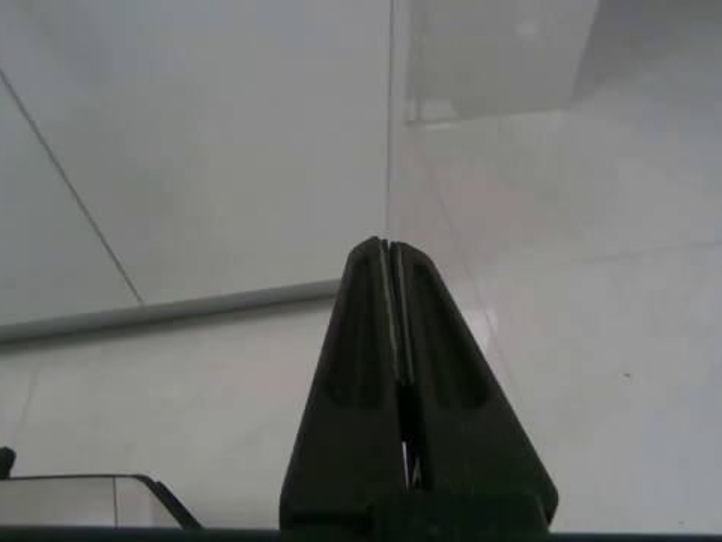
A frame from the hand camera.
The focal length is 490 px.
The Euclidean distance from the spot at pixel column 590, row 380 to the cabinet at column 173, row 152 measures 663 mm.
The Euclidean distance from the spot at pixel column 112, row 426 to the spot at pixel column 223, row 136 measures 482 mm.
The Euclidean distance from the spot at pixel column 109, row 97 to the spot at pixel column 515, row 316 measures 658 mm.
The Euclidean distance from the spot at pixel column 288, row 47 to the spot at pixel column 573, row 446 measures 629 mm.
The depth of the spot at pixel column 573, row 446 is 681 mm.
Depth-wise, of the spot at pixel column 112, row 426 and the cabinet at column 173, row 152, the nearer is the cabinet at column 173, row 152.
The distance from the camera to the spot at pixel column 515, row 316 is 811 mm.
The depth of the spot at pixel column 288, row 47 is 461 mm.
